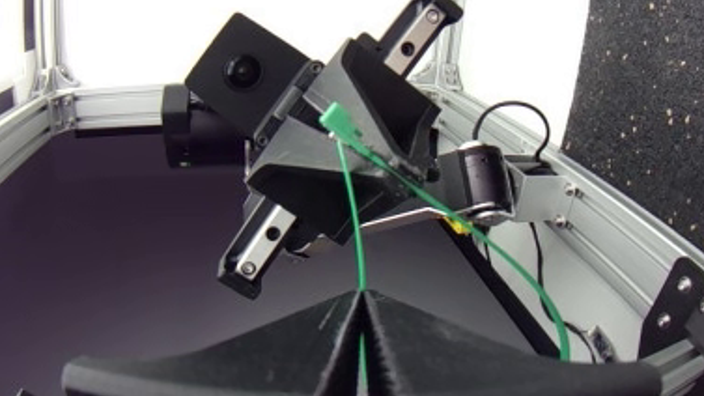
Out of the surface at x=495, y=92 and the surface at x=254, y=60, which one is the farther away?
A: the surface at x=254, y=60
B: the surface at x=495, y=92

B: the surface at x=495, y=92

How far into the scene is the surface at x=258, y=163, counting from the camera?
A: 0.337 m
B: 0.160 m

B: 0.160 m

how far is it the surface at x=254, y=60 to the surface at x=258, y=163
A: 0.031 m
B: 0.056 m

B: 0.056 m

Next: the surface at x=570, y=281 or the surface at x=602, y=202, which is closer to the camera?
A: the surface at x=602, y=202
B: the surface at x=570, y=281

A: the surface at x=602, y=202

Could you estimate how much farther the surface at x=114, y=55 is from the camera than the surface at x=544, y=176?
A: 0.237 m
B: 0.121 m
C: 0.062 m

A: 0.237 m

